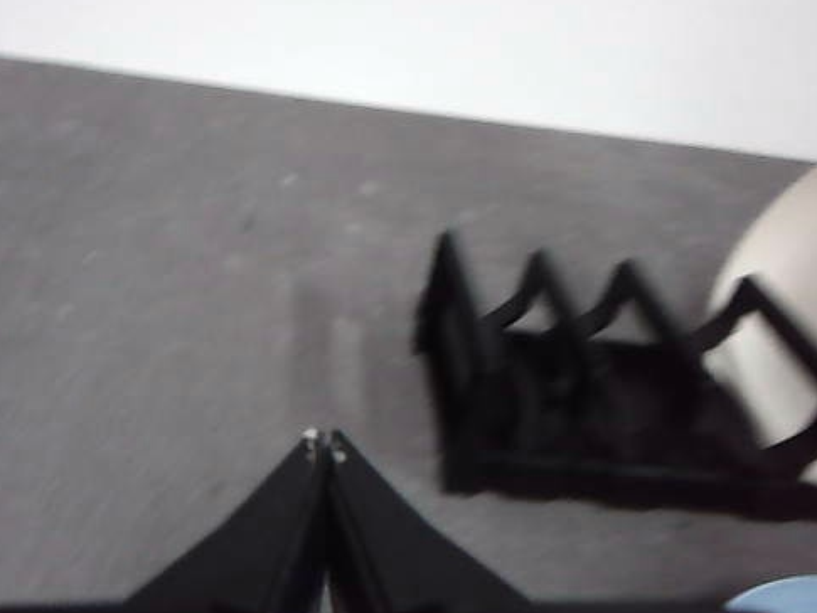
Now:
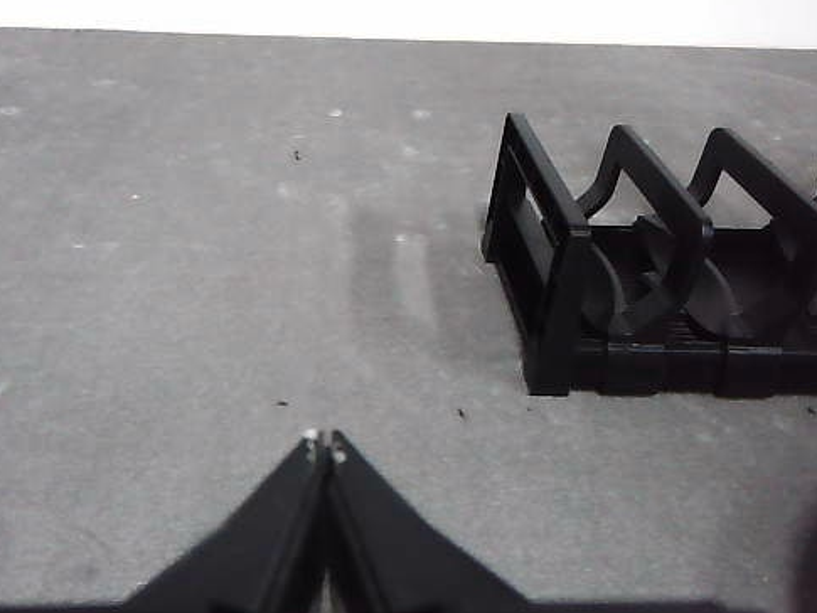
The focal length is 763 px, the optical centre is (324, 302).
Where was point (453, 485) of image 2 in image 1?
hidden
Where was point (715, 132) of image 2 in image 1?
[620, 264]
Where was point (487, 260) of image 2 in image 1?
[417, 351]
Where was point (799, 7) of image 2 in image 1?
[720, 113]
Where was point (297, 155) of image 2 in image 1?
[248, 224]
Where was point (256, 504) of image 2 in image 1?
on the gripper
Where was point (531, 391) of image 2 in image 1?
[445, 490]
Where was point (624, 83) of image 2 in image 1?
[557, 172]
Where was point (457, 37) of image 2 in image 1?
[409, 107]
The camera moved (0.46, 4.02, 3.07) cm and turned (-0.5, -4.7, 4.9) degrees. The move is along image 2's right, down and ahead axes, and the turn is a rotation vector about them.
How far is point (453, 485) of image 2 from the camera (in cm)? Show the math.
Match in image 1: hidden, so can't triangulate
Depth ≈ 27.4 cm
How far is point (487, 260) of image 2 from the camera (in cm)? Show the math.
Match in image 1: (417, 351)
Lens distortion: small
With the camera's turn undone = (417, 351) rotated by (0.5, 4.7, -4.9) degrees = (485, 334)
Disparity in y = 334 - 260 = 74 px
Pixels from centre = 334 - 302 = 32 px
Depth = (focal length * move down - pixels from centre * move ahead) / disparity = (763 * 4.02 - 32 * 3.07) / 74 = (3067.26 - 98.24) / 74 = 2969.02 / 74 = 40.1 cm
